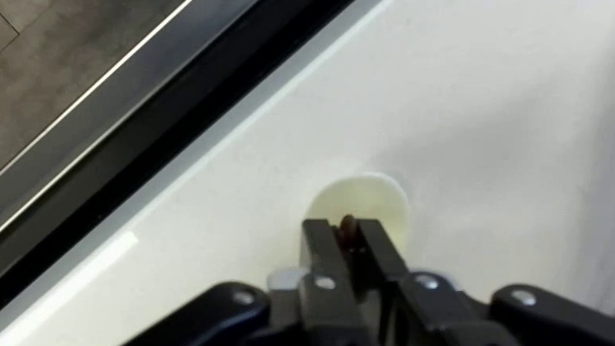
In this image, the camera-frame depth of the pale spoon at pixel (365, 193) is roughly 0.189 m.
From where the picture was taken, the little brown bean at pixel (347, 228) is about 0.178 m away.
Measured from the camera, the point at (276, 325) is 0.119 m away.
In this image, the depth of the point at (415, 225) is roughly 0.206 m.
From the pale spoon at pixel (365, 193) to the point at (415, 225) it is 0.027 m.
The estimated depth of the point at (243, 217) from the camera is 0.193 m.
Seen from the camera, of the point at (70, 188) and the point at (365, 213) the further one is the point at (70, 188).
